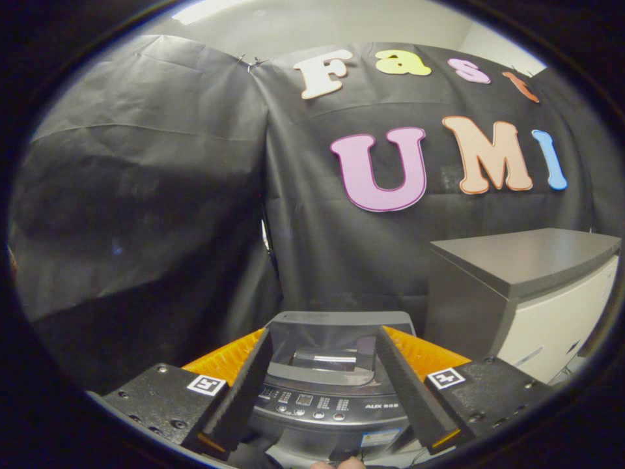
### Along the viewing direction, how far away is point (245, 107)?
0.545 m

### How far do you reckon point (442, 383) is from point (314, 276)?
0.519 m

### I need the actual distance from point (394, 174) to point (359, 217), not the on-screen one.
0.154 m

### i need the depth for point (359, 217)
0.519 m

